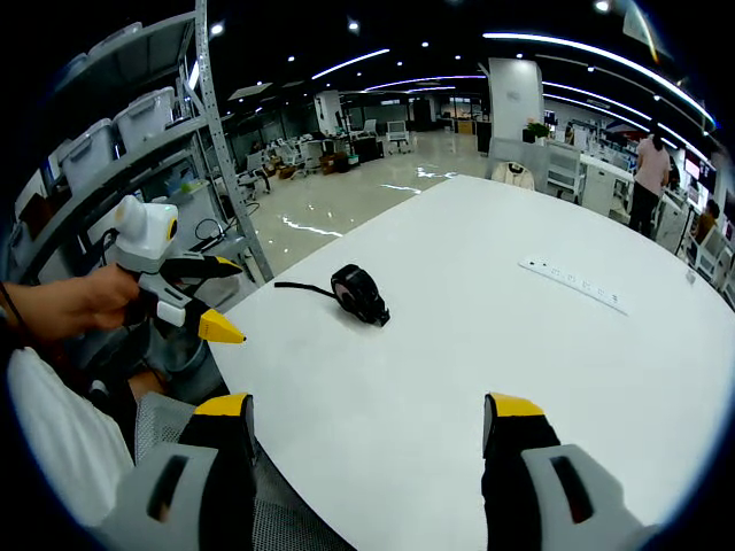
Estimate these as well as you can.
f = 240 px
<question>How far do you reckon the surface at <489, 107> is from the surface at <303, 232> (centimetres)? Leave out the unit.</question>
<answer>531.8</answer>
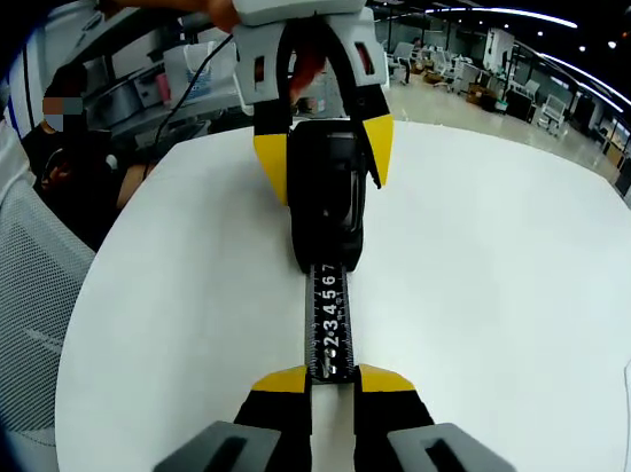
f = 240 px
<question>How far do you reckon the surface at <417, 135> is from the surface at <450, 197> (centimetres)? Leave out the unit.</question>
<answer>15.2</answer>
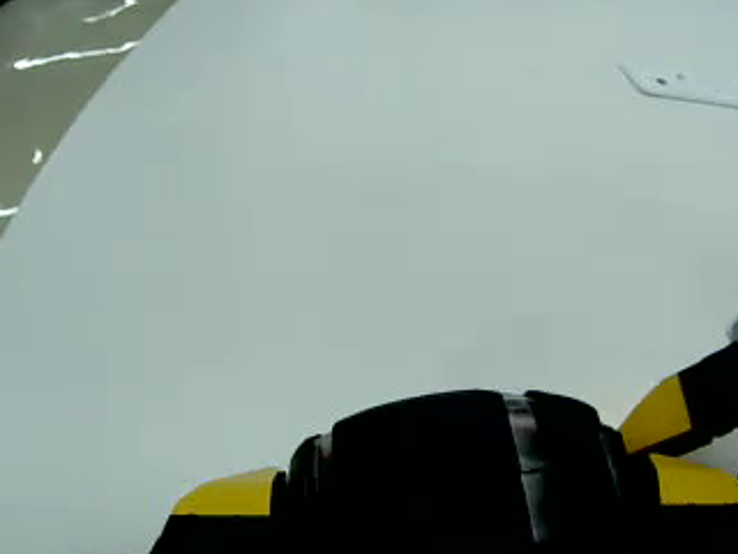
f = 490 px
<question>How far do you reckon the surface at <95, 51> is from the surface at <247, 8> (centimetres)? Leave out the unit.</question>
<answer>234.6</answer>
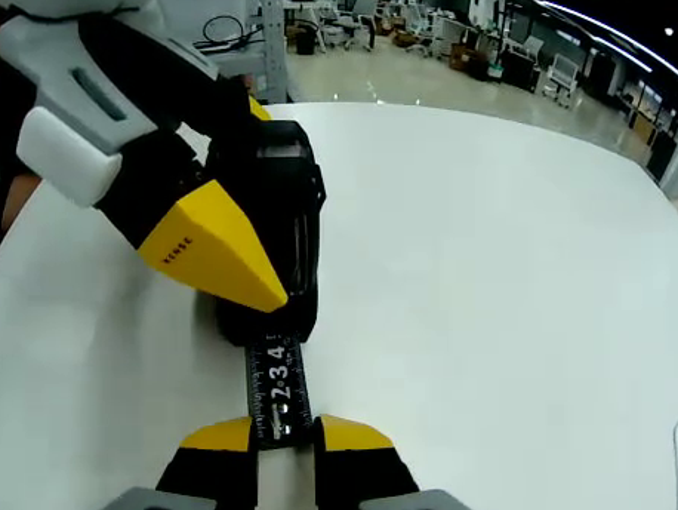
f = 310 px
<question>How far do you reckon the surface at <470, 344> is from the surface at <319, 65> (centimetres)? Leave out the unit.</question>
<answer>358.1</answer>
